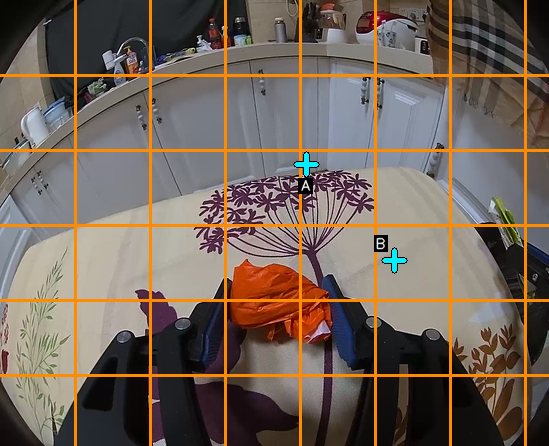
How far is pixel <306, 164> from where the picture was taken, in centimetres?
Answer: about 108.2 cm
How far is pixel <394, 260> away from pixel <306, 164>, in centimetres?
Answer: about 102.1 cm
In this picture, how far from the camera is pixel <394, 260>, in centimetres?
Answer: about 13.6 cm
